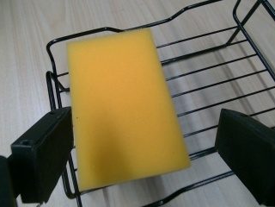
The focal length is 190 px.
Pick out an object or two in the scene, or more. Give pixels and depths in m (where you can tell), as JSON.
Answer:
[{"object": "yellow sponge", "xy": [124, 107], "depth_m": 0.129}, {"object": "black wire basket", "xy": [245, 78]}]

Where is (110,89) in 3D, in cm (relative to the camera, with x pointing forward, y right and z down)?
(13.4, -2.0, -1.0)

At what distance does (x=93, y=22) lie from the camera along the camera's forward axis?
24.1 centimetres

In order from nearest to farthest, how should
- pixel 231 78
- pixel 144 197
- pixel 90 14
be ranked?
pixel 144 197
pixel 231 78
pixel 90 14

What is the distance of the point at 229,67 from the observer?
0.220 m

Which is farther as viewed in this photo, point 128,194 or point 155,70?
point 128,194

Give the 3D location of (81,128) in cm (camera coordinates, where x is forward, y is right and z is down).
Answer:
(12.3, -3.8, 1.7)

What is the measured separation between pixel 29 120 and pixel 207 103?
0.625ft

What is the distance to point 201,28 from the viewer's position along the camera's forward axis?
9.38 inches

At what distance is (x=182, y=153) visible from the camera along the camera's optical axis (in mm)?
118

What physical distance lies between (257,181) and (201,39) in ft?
0.642

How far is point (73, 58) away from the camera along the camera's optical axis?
0.143 m

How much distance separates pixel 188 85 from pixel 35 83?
0.173 meters

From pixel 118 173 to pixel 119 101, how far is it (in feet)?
0.156

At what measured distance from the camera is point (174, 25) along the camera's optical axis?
24.0 centimetres

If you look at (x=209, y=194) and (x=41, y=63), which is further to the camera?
(x=41, y=63)

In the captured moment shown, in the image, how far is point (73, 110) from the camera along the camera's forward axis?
0.420 feet

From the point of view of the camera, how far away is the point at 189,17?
0.244 metres
